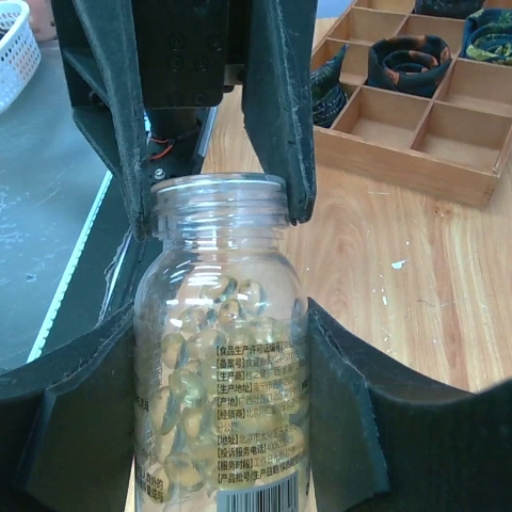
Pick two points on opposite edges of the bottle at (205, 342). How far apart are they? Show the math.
True size ≈ 4.4 cm
Edges: (136, 342), (306, 342)
Apparent size = 306 − 136 = 170 px
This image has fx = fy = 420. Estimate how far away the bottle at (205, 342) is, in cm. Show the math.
Depth = focal length × true size / apparent size = 420 × 4.4 / 170 = 10.9 cm
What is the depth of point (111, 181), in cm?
53.1
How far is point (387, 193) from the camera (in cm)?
45.2
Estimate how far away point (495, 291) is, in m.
0.369
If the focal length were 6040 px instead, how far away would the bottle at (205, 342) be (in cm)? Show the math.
Depth = focal length × true size / apparent size = 6040 × 4.4 / 170 = 156.3 cm
